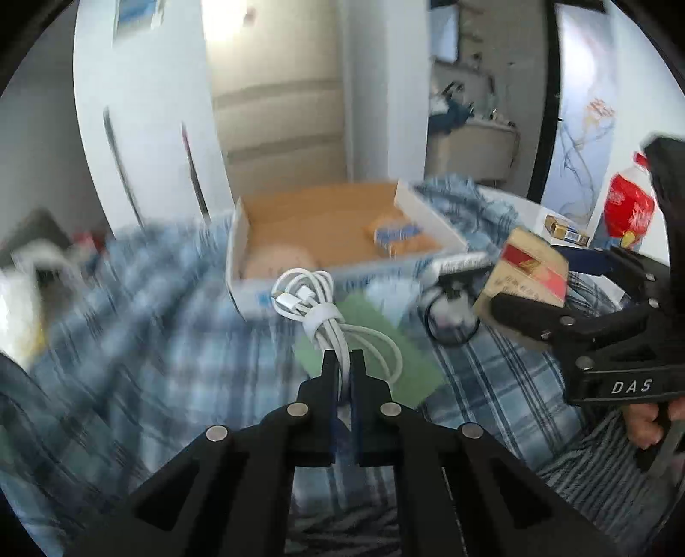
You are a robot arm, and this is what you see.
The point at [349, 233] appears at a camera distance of 339 mm.
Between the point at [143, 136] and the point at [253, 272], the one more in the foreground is the point at [253, 272].
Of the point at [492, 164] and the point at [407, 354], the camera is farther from the point at [492, 164].
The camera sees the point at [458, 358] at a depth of 200 mm.
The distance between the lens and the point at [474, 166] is 1381 mm.
